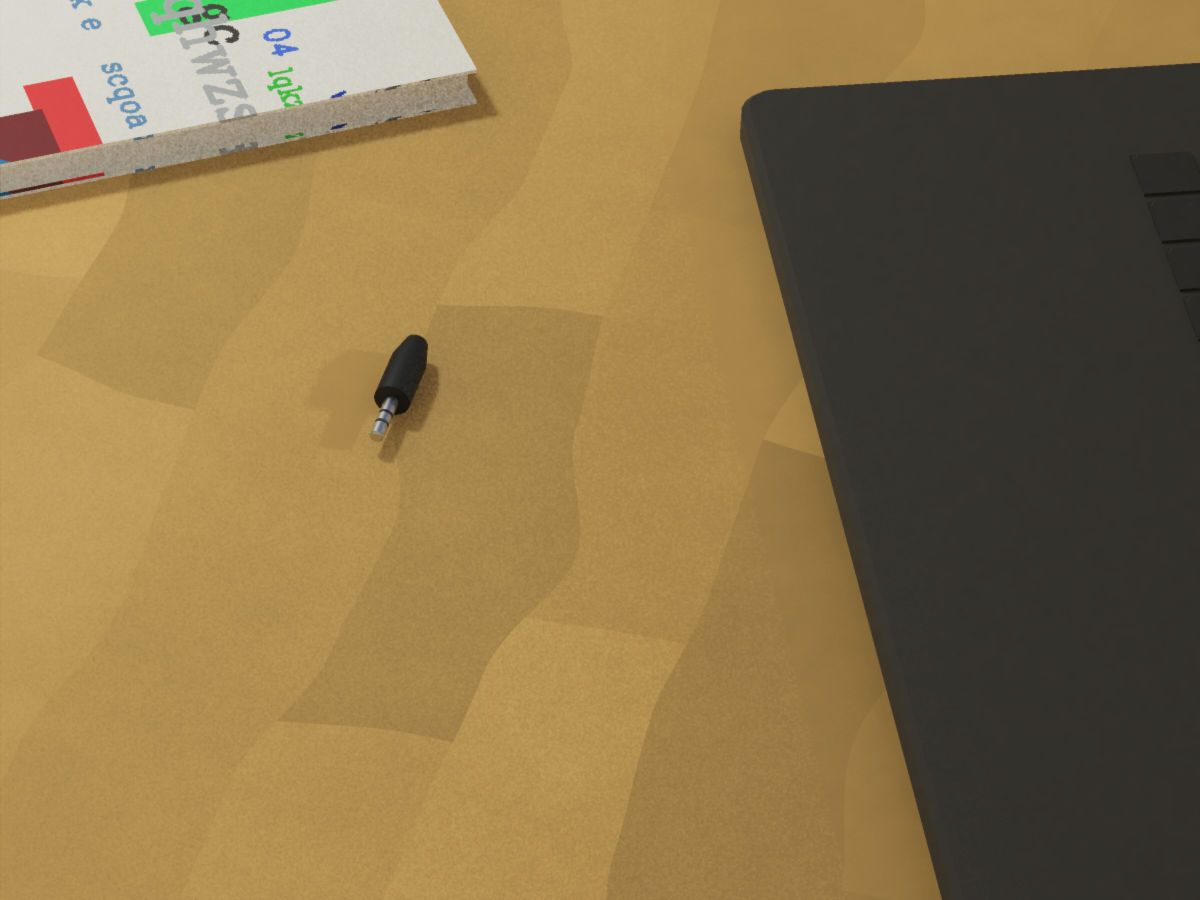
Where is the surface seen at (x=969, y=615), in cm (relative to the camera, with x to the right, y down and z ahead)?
(8.4, 3.8, 97.0)

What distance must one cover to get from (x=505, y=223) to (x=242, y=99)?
78mm

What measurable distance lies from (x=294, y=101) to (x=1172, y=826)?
323mm

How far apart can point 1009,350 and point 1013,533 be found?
0.065m

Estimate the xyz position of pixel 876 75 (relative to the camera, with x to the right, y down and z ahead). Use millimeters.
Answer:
(74, -100, 1140)

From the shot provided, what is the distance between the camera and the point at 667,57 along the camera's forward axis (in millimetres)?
1143

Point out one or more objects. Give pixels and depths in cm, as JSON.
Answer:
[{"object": "plug", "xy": [399, 382], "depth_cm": 102.8}]

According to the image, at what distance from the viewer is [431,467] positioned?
1019mm

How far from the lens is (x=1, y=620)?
976 millimetres

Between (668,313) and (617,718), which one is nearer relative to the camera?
(617,718)

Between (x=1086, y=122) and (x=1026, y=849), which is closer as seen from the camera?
(x=1026, y=849)

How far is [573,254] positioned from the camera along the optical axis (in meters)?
1.080

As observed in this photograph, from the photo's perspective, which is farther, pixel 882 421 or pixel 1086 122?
pixel 1086 122

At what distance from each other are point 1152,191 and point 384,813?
282mm

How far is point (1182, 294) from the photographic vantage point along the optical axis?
1057 millimetres

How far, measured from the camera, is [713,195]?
1100 millimetres

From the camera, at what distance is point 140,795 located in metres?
0.937

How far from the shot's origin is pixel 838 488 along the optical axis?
1.007m
